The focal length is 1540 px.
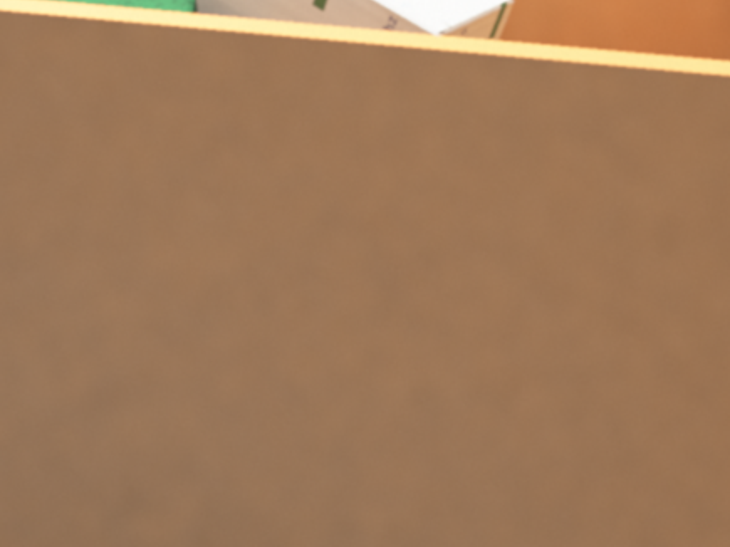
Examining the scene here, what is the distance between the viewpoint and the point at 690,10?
1.584ft

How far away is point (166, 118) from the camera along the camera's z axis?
0.32 meters

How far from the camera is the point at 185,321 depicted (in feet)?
1.12

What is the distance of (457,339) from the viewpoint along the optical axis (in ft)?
1.08

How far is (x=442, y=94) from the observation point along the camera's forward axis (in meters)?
0.30

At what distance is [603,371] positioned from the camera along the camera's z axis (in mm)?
326

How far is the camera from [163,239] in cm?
33.1

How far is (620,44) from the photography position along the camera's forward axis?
49.3cm
